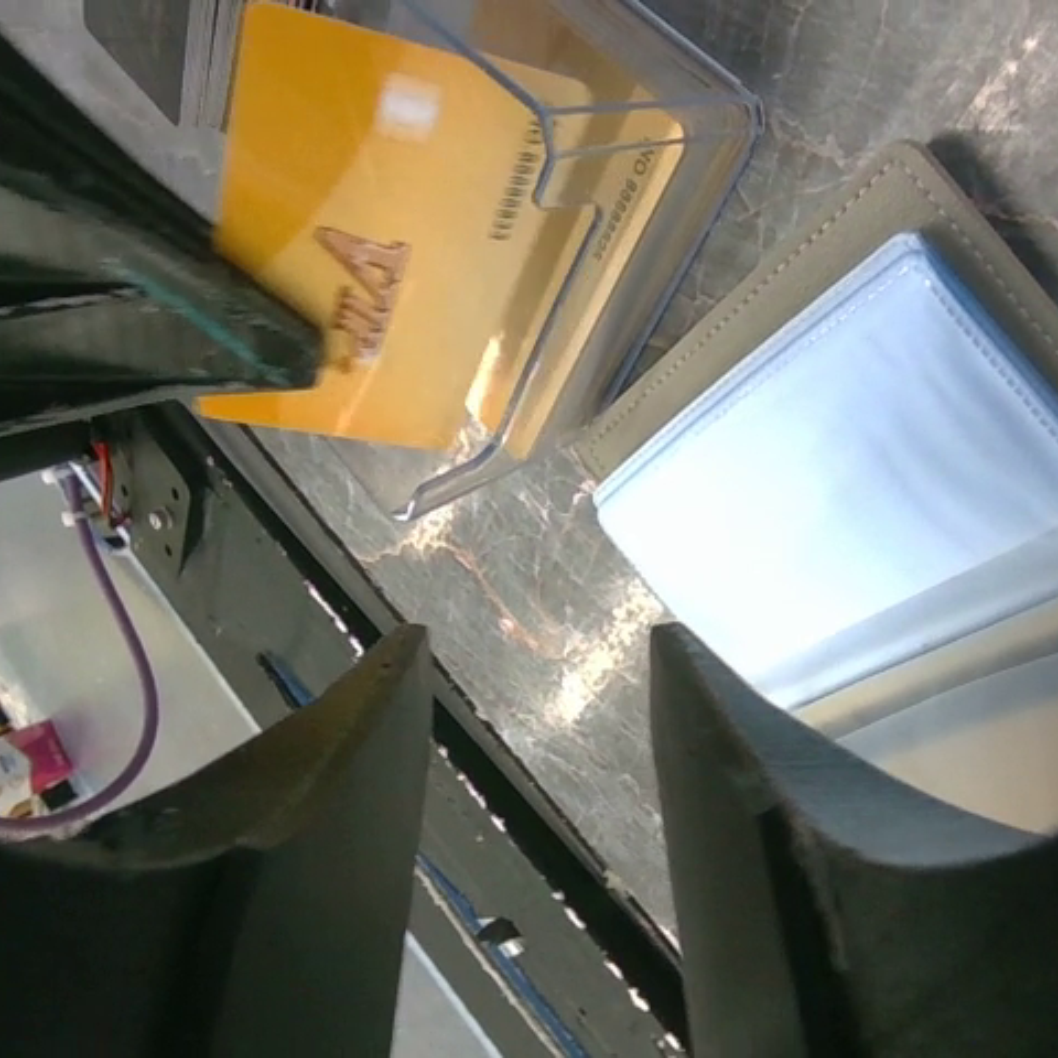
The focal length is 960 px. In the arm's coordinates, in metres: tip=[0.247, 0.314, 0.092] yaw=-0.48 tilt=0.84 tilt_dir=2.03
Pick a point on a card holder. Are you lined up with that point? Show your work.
Card holder: at (900, 199)
Spot straight below the gripper: (758, 518)
Error right in the picture ≈ 0.014 m
Error up in the picture ≈ 0.062 m
Picture right, in the arm's axes = (cos(yaw), sin(yaw)) = (cos(-0.48), sin(-0.48)) = (0.887, -0.462)
Picture up, in the arm's axes = (-sin(yaw), cos(yaw)) = (0.462, 0.887)
Move = error right × picture right + error up × picture up = 0.014 × (0.887, -0.462) + 0.062 × (0.462, 0.887) = (0.041, 0.049) m
Target = tip + move = (0.247, 0.314) + (0.041, 0.049) = (0.288, 0.363) m
Length of the move = √(0.041² + 0.049²) = 0.064 m
Lined up (within 0.02 m)? 0.064 ≥ 0.02, so no
